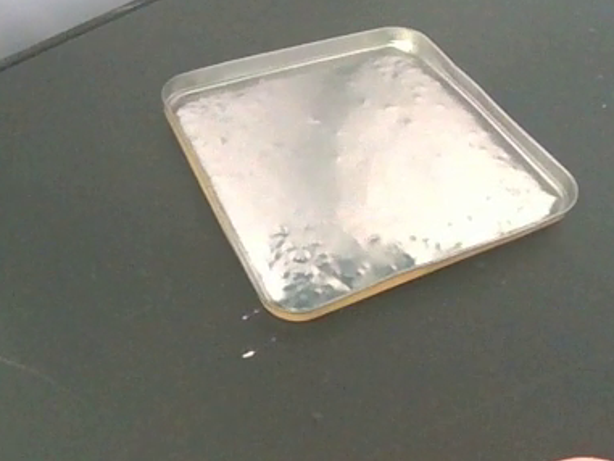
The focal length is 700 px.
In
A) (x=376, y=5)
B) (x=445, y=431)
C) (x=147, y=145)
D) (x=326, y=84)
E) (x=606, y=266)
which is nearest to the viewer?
(x=445, y=431)

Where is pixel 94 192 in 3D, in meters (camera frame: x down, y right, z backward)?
(-0.021, -0.121, -0.388)

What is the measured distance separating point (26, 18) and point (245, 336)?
33.9cm

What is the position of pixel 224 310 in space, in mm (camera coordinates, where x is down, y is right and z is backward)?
(39, -41, -341)

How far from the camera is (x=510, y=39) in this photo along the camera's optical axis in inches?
19.80

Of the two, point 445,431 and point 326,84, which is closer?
point 445,431

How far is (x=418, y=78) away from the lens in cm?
45.9

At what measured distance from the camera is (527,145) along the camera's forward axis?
41.1cm

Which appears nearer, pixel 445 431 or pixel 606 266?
pixel 445 431

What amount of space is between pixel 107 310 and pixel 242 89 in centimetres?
17.7

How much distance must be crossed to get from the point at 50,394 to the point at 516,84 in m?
0.34

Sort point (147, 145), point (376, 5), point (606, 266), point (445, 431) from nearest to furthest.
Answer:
point (445, 431), point (606, 266), point (147, 145), point (376, 5)

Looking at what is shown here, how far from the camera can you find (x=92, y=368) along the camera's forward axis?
1.035 ft

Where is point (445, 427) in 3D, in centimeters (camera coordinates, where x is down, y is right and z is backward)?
(8.6, 6.0, -30.8)

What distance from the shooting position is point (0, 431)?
0.29 meters

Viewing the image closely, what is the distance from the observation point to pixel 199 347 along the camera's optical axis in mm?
327

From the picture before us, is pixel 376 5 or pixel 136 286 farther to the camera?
pixel 376 5

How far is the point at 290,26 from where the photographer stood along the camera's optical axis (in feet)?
1.65

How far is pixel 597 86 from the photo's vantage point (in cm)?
47.3

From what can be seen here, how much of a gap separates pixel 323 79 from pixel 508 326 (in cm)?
19.9

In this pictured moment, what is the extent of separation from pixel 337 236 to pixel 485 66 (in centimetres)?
18.8

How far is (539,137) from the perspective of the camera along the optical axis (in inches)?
17.21

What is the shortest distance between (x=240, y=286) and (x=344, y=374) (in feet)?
0.23
